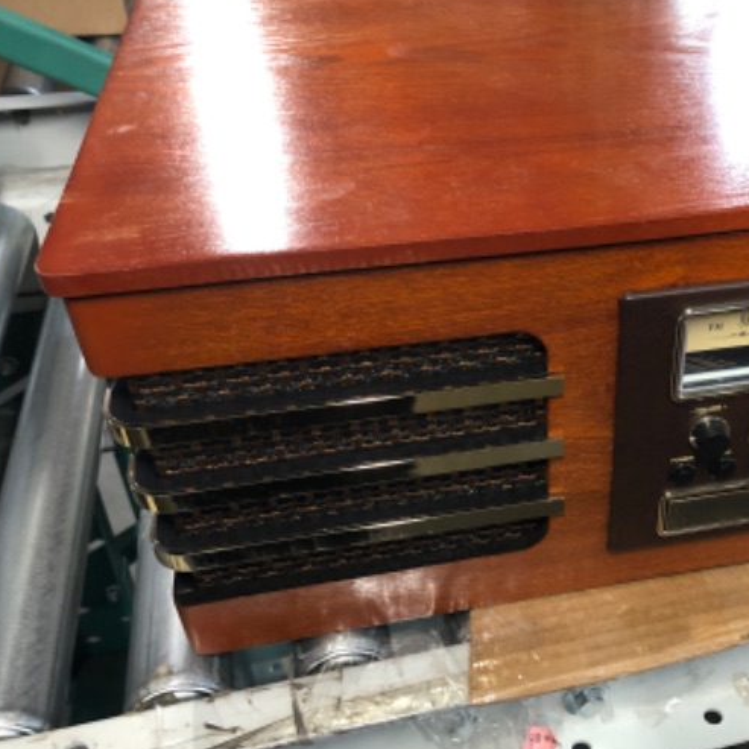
<question>What length does the gold speaker trim strip @ (333,410) have?
A) 8.8 cm B) 18.0 cm C) 2.1 cm D) 4.3 cm</question>
<answer>B</answer>
<question>How far does the gold speaker trim strip @ (333,410) sit from the wooden lid @ (532,113)?
A) 31.4 cm B) 15.9 cm</question>
<answer>B</answer>
<question>Tell me the distance between the camera and the gold speaker trim strip @ (333,410).
A) 59.4 cm B) 107.0 cm</question>
<answer>A</answer>
<question>How long is the speaker grille @ (342,461) in actual size?
A) 24.4 cm B) 34.2 cm C) 17.4 cm</question>
<answer>C</answer>
